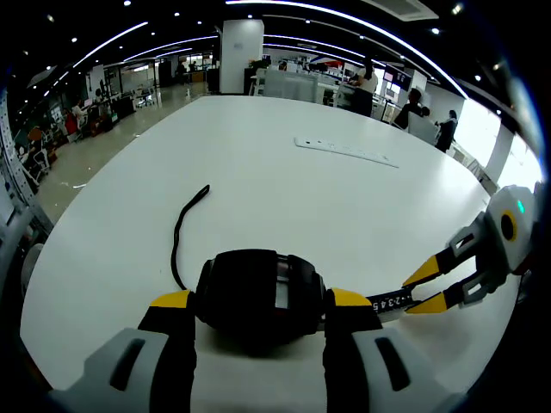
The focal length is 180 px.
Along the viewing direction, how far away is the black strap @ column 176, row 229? Around 0.189 m.
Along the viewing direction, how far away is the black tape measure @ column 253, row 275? Around 0.082 m.
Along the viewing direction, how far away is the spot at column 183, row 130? Around 0.415 m.
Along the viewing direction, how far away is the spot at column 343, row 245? Around 0.203 m.
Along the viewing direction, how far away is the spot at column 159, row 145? Around 0.349 m.
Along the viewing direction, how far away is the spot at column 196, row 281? Around 0.156 m.
